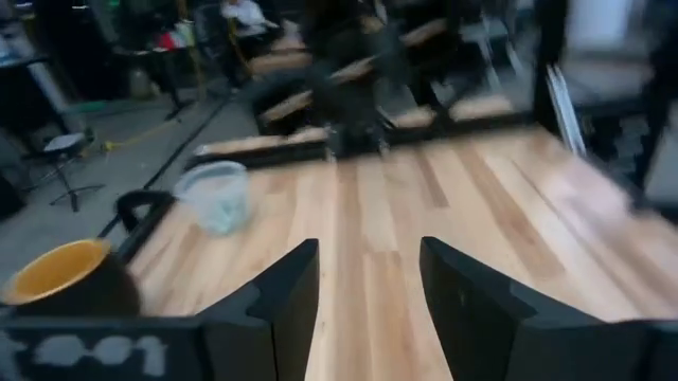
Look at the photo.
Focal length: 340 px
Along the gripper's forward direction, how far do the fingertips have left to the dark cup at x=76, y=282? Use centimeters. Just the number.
18.5
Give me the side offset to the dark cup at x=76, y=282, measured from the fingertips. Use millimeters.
270 left
